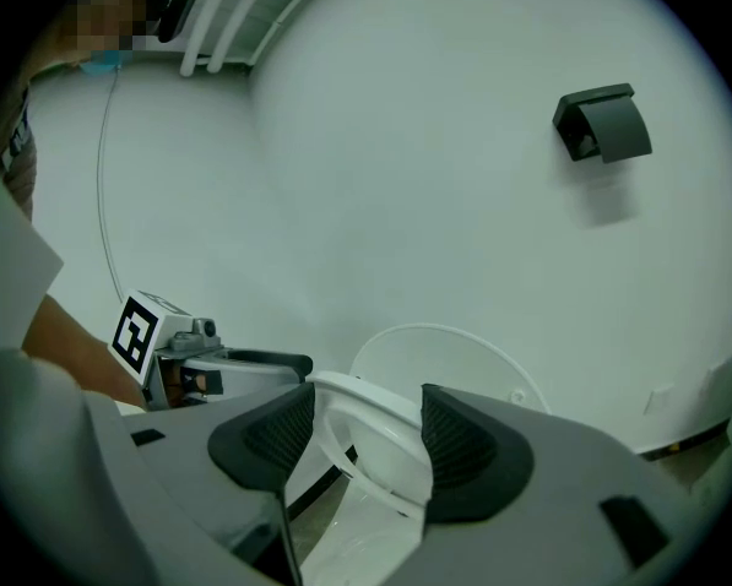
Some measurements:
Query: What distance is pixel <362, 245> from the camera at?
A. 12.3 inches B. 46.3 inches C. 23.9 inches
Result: C. 23.9 inches
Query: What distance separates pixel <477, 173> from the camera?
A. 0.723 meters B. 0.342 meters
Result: B. 0.342 meters
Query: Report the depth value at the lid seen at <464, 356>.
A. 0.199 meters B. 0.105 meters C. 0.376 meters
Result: A. 0.199 meters
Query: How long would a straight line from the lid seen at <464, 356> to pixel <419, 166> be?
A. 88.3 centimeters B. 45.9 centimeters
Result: B. 45.9 centimeters
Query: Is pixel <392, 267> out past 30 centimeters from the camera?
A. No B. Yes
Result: B. Yes
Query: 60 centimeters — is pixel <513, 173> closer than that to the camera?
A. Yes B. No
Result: A. Yes
